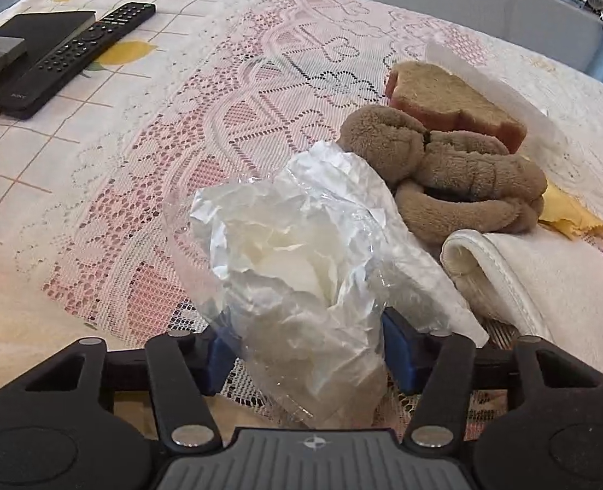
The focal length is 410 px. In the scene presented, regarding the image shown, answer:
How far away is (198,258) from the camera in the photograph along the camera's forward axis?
22.6 centimetres

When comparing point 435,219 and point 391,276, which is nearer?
point 391,276

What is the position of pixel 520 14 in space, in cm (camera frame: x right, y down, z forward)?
(91.1, -95.0, 131.9)

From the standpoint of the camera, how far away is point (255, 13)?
415 millimetres

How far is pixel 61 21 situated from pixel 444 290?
1.607 feet

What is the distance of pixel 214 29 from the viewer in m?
0.385

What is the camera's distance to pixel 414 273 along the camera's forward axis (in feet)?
0.427

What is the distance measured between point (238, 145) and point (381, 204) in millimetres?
138

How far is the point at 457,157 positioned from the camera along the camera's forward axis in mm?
210

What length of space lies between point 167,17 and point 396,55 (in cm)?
26.3

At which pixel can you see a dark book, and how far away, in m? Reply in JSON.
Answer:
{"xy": [34, 29], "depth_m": 0.351}

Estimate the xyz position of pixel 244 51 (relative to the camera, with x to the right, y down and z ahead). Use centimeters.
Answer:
(-5.7, -18.6, 36.1)

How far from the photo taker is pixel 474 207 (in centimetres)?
19.5

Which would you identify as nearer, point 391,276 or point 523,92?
point 391,276

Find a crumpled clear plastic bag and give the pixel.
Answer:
(302, 259)

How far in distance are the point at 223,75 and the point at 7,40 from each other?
25.9cm

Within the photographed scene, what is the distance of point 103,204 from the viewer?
0.782ft

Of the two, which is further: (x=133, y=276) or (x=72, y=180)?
(x=72, y=180)

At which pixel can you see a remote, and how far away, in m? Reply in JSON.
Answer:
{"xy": [79, 53], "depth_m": 0.318}

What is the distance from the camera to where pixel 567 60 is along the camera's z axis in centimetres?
141.0
